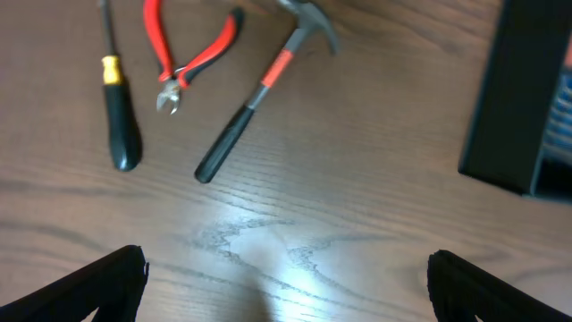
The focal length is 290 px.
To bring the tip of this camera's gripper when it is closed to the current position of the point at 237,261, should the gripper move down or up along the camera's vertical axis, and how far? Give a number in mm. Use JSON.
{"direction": "down", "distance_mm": 66}

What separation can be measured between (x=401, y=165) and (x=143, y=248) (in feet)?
0.87

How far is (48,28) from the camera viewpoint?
0.25 metres

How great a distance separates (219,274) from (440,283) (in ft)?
0.81

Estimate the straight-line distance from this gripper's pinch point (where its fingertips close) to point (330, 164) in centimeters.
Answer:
18.9

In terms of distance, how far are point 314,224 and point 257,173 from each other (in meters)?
0.07

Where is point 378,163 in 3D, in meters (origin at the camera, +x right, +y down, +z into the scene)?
(0.087, 0.002, 0.278)

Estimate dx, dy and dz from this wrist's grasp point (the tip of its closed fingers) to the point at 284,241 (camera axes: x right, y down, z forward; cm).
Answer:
(-0.2, 4.5, 19.2)

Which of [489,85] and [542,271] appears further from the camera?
[542,271]

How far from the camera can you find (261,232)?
285 mm

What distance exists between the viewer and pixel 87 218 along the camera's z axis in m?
0.28

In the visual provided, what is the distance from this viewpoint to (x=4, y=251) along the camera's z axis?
28.1cm

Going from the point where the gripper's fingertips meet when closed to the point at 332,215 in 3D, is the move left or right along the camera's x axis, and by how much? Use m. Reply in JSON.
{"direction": "right", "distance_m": 0.044}

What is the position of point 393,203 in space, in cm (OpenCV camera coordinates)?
(10.4, 4.1, 28.5)

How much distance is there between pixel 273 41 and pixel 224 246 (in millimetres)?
199

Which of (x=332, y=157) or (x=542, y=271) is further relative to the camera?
(x=542, y=271)

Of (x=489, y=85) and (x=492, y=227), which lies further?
(x=492, y=227)

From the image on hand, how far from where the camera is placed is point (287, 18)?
0.26 m

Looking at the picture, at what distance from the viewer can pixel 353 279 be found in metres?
0.30

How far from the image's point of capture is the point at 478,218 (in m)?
0.29

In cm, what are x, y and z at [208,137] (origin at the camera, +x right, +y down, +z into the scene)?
(-7.3, -2.2, 26.9)

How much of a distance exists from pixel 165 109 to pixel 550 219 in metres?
0.39

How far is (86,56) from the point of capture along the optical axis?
0.26 metres

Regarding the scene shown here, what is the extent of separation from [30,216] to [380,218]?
13.35 inches

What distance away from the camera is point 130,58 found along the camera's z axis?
0.842ft
